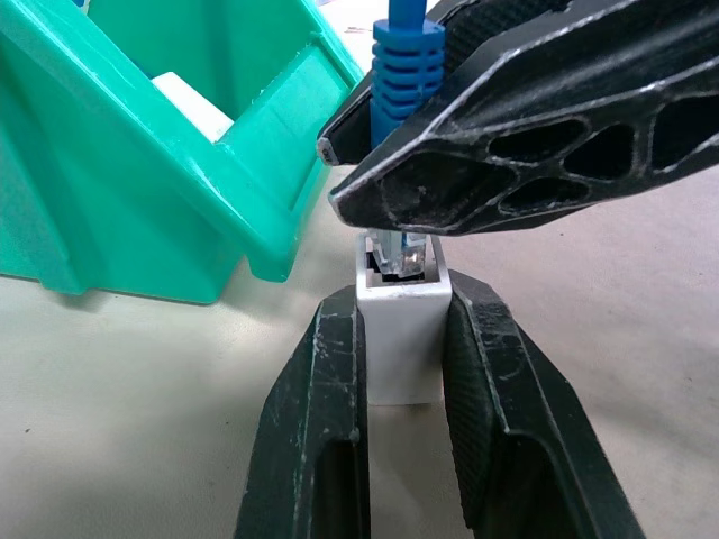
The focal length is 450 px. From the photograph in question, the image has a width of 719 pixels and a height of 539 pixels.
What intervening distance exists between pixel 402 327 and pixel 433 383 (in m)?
0.016

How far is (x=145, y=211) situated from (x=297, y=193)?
32 mm

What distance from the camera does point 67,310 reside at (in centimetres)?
11.5

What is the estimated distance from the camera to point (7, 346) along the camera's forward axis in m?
0.105

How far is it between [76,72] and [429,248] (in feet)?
0.222

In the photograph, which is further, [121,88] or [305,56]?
[305,56]

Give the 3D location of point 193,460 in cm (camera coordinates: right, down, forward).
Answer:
(-3.3, 3.7, 8.6)

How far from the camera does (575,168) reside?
56 millimetres

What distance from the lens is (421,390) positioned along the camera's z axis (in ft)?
0.301

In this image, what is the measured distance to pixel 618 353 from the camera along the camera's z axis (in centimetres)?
10.5

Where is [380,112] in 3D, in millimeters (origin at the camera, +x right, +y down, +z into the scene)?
(3, -24, 66)

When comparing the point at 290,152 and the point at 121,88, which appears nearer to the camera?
the point at 121,88

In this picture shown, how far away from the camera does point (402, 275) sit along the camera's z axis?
3.31 inches

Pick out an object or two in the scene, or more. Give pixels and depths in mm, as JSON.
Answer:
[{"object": "white coupler", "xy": [402, 337], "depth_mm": 85}]

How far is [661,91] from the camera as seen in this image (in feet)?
0.160

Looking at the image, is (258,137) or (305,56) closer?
(258,137)

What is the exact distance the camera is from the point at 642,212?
149mm

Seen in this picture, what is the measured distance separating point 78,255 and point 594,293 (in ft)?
0.433
